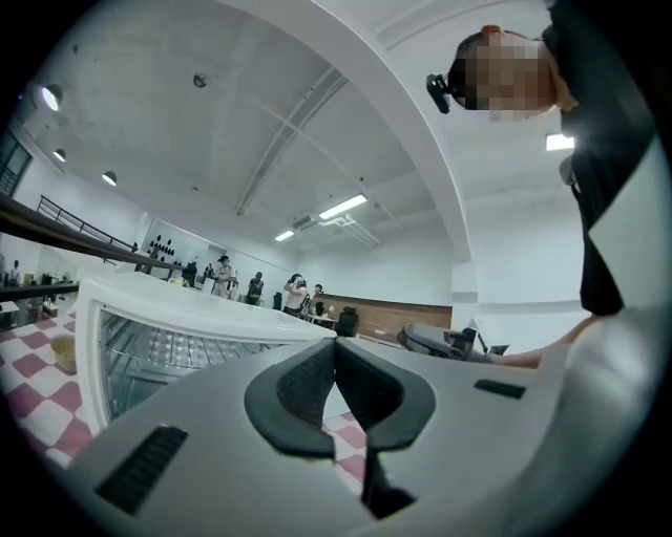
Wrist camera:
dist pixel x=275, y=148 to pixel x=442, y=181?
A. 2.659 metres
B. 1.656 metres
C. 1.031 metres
A
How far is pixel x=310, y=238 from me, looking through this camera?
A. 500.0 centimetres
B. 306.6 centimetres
A
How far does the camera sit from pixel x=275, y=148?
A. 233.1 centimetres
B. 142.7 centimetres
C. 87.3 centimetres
A
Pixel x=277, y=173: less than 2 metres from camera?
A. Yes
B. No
B
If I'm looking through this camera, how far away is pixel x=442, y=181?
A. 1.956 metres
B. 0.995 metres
B
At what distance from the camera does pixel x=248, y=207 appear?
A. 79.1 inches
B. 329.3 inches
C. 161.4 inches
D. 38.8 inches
C
